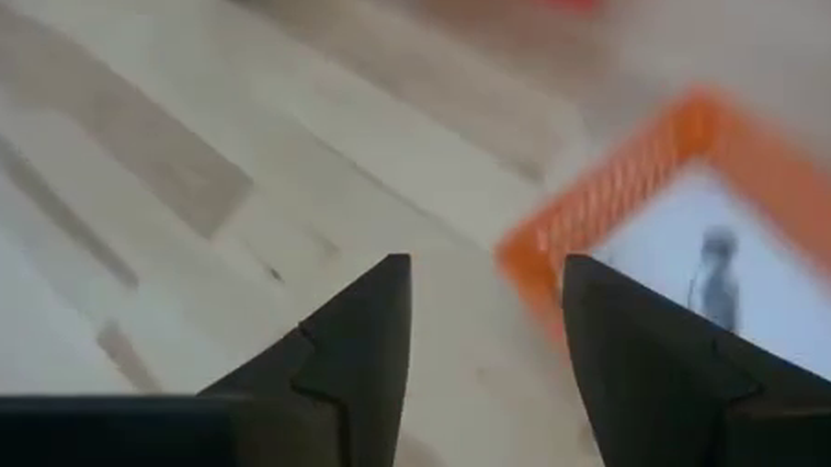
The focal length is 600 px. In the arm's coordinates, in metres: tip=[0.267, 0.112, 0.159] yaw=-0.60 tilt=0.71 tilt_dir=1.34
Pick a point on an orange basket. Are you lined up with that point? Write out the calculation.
Orange basket: at (762, 271)
Where the gripper would land if it went straight down: (574, 322)
Gap right in the picture: about 0.083 m
Gap up in the picture: about 0.020 m
Picture right, in the arm's axes = (cos(yaw), sin(yaw)) = (cos(-0.60), sin(-0.60)) = (0.825, -0.565)
Picture up, in the arm's axes = (-sin(yaw), cos(yaw)) = (0.565, 0.825)
Move = gap right * picture right + gap up * picture up = 0.083 * (0.825, -0.565) + 0.020 * (0.565, 0.825) = (0.080, -0.030) m
New position = tip + move = (0.267, 0.112) + (0.080, -0.030) = (0.347, 0.082) m
Distance to move = sqrt(0.080^2 + (-0.030)^2) = 0.085 m
Lined up (within 0.02 m)? 0.085 >= 0.02, so no
